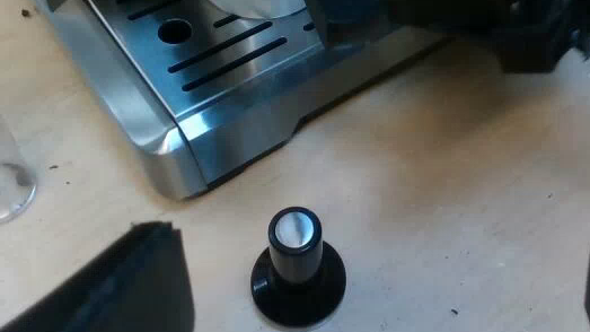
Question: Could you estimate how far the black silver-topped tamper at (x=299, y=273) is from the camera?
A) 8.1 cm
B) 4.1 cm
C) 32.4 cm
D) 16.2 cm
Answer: C

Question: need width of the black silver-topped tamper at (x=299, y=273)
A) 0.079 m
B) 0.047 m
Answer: B

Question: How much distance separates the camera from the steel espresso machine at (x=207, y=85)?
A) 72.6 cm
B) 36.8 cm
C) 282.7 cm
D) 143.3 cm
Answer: B

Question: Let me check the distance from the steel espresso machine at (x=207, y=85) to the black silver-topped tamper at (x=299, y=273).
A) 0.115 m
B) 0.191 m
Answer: A

